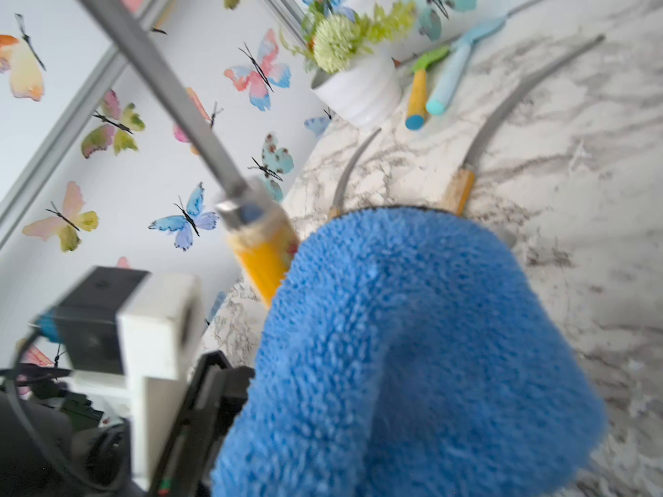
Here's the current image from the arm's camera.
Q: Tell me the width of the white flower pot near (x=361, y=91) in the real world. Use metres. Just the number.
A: 0.120
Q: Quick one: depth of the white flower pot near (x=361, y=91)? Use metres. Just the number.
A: 0.500
